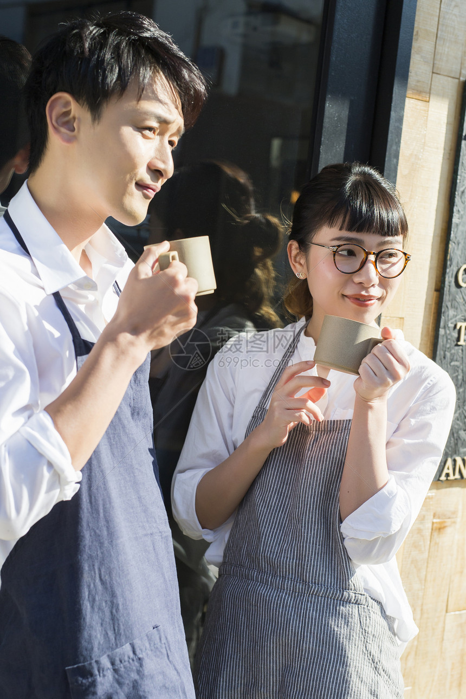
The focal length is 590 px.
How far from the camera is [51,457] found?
698 mm

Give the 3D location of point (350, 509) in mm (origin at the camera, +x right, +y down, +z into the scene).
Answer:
(213, 290, 1079)

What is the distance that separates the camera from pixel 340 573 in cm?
109

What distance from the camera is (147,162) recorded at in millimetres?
887

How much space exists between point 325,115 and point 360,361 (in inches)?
31.7

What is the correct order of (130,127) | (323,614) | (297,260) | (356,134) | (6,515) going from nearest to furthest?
(6,515), (130,127), (323,614), (297,260), (356,134)

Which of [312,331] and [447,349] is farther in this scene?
[447,349]

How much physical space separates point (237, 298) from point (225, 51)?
1.95 ft

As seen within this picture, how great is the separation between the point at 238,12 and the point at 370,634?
1390 millimetres

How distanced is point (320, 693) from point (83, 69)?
109cm

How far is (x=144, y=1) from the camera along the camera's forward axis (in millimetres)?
1300

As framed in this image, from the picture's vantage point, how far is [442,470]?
1.73 m

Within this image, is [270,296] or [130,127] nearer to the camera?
[130,127]

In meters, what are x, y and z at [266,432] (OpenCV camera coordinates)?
(0.06, 0.16, 1.14)

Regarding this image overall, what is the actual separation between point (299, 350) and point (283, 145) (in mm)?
586

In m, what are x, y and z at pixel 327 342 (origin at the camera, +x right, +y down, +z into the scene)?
(0.17, -0.01, 1.04)

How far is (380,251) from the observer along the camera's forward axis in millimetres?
1179

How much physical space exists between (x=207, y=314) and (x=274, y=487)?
488 mm

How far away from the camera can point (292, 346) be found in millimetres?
1329

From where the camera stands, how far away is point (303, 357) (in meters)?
1.29

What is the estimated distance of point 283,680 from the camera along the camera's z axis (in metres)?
1.06

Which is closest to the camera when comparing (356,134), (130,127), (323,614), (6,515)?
(6,515)

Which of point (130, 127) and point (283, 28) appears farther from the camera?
point (283, 28)
